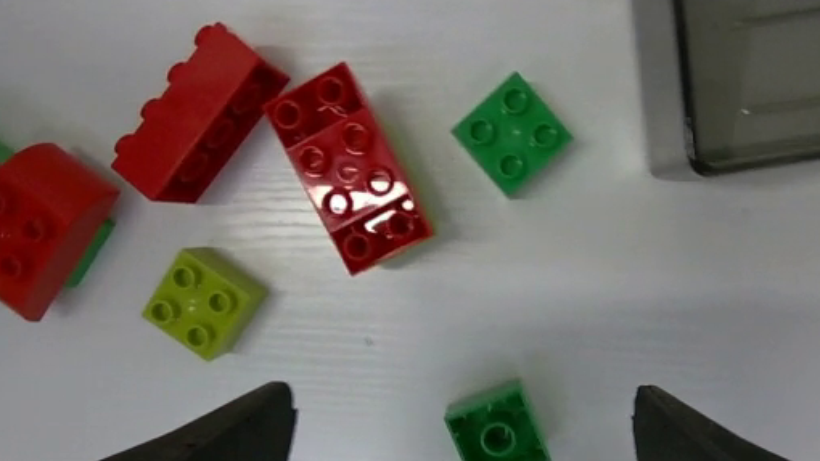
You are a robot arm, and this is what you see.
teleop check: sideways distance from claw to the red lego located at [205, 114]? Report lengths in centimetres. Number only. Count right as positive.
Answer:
-9.1
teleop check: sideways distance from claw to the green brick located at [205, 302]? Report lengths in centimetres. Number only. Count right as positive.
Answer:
-10.0
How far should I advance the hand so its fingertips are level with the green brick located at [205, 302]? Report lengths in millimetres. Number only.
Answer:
74
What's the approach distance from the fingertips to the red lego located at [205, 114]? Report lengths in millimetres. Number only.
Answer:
109
